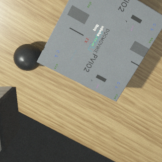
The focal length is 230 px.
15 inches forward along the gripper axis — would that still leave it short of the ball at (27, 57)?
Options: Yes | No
No
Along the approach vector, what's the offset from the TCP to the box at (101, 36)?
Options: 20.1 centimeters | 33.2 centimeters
20.1 centimeters
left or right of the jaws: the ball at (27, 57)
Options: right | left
left
